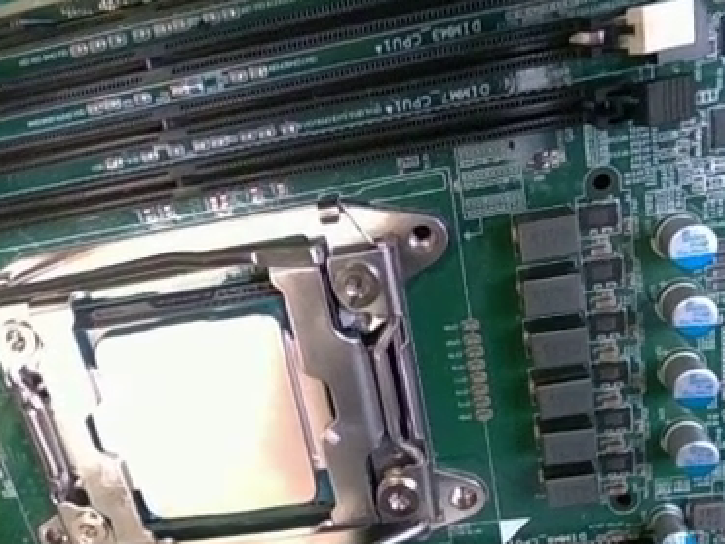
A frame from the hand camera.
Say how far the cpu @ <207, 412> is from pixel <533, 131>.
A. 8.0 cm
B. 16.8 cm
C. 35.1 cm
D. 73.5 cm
A.
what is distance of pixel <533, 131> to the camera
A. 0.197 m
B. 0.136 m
B.
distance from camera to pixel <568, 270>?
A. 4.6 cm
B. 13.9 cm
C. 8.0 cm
B.
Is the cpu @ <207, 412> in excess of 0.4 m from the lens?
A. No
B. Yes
A.
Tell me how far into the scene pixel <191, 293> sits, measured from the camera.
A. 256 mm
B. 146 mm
B.
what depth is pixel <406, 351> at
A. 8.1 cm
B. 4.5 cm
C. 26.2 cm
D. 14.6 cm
D.
